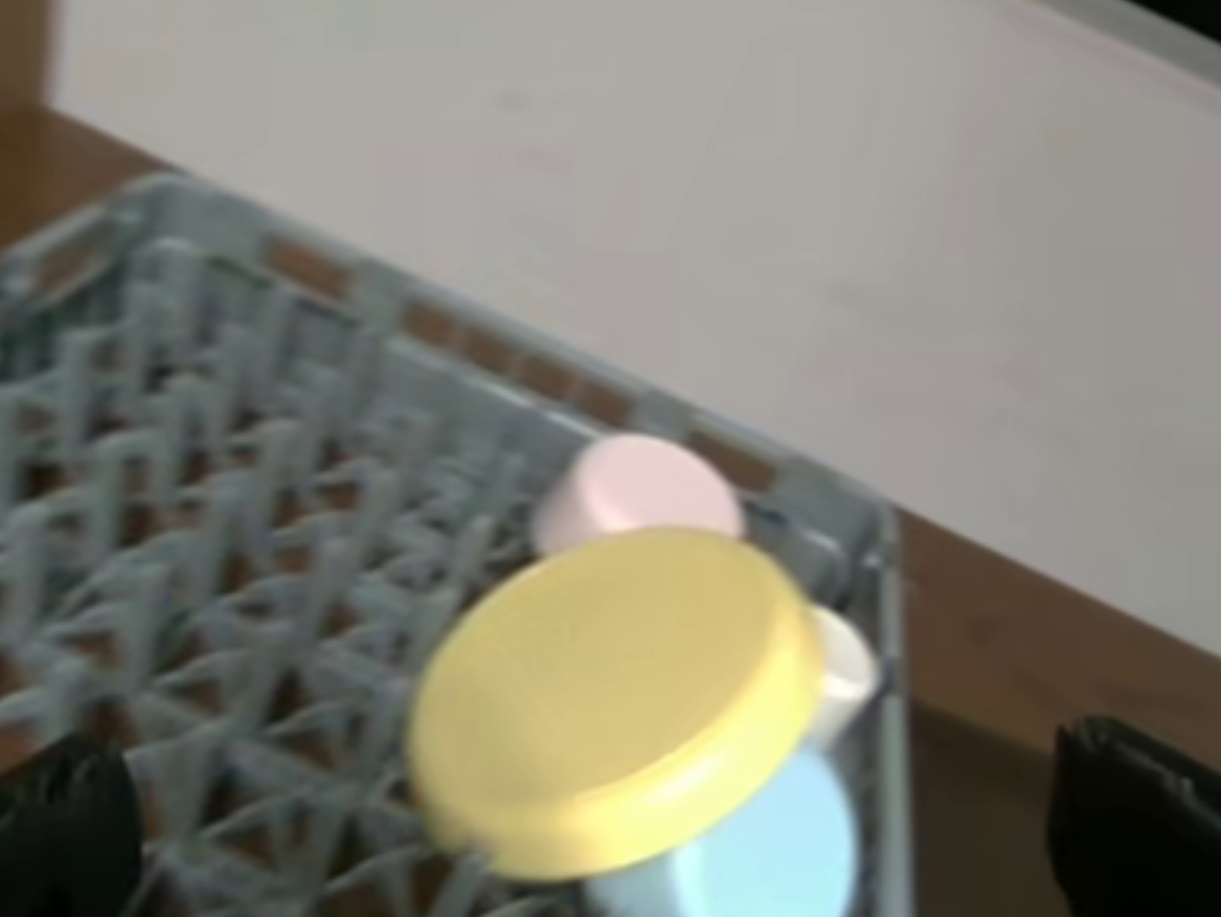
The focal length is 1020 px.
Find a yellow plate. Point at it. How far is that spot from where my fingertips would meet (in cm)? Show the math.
Where the fingertips would meet: at (572, 778), depth: about 9.5 cm
Yellow plate: at (619, 683), depth: about 40.0 cm
Ahead = object depth - fingertip depth = 40.0 - 9.5 = 30.5 cm
Right of the fingertips: about 1.6 cm
Down from the fingertips: about 7.0 cm
Total distance = sqrt(ahead^2 + right^2 + down^2) = sqrt(30.5^2 + 1.6^2 + 7.0^2) = 31.3 cm
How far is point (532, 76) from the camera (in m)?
0.703
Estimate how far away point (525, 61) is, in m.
0.700
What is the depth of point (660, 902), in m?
0.374
